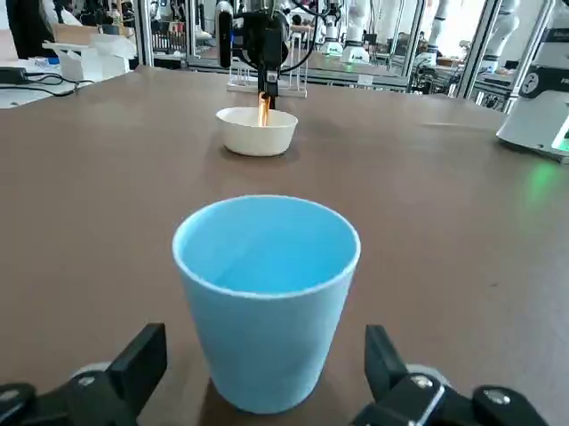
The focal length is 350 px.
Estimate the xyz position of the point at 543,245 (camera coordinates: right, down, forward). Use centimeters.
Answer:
(25.1, 2.7, 33.3)

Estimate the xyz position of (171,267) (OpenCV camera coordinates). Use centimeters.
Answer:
(-8.4, 3.6, 25.2)

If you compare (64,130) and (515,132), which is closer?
(64,130)

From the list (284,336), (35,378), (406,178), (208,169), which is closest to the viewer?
(284,336)

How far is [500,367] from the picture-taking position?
19.8 centimetres

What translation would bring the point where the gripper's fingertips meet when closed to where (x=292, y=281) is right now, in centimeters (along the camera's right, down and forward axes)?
(1.2, -1.7, 2.3)

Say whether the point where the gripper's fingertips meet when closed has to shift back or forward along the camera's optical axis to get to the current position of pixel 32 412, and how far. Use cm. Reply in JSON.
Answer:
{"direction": "back", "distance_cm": 6.2}

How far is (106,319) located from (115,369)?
0.110m

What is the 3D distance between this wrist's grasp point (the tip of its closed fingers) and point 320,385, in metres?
0.049

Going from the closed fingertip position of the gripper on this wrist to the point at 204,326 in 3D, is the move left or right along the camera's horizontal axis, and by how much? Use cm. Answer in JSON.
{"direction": "left", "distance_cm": 2.2}

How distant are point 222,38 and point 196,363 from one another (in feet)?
1.655

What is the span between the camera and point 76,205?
0.319m

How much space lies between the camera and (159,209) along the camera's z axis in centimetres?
32.5

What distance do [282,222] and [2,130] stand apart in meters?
0.530

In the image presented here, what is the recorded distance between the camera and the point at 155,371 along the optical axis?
13.1cm

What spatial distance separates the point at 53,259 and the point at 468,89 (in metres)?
1.442

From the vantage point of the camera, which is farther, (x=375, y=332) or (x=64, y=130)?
(x=64, y=130)

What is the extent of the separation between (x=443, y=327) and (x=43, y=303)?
9.93 inches

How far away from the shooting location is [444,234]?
1.100 feet

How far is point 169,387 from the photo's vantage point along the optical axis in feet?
0.553

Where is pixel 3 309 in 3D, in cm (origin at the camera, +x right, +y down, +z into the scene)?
(-16.7, 5.4, 20.2)

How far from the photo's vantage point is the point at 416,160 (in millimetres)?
546

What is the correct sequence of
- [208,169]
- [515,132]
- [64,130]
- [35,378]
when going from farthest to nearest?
[515,132]
[64,130]
[208,169]
[35,378]

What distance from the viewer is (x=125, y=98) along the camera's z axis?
74.5 centimetres

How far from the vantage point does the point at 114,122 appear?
577mm

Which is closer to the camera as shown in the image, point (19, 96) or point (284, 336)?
point (284, 336)

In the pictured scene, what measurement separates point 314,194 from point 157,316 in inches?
9.02
